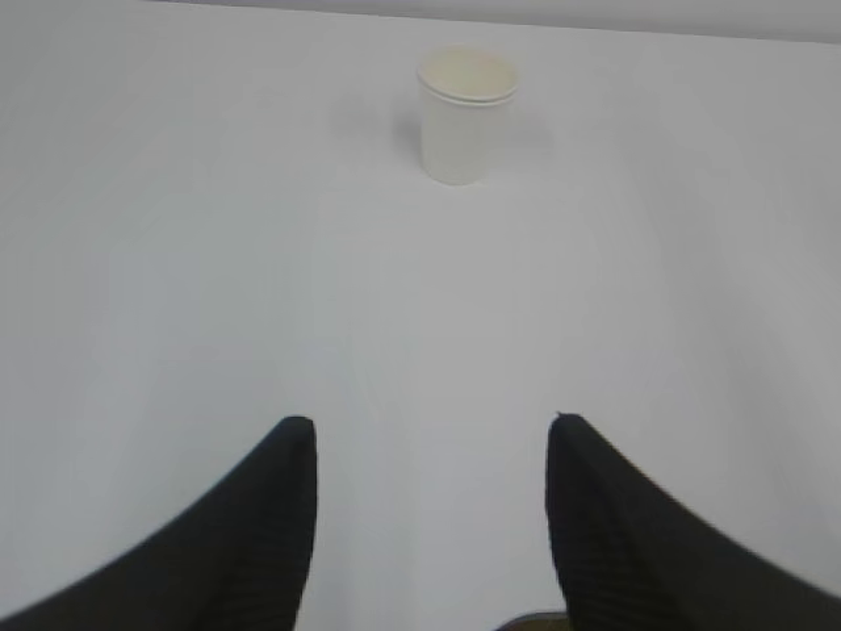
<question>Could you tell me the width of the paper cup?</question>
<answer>60 millimetres wide.</answer>
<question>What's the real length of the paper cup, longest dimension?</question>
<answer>Approximately 99 millimetres.</answer>
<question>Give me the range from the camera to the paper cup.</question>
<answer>Depth: 488 millimetres.</answer>
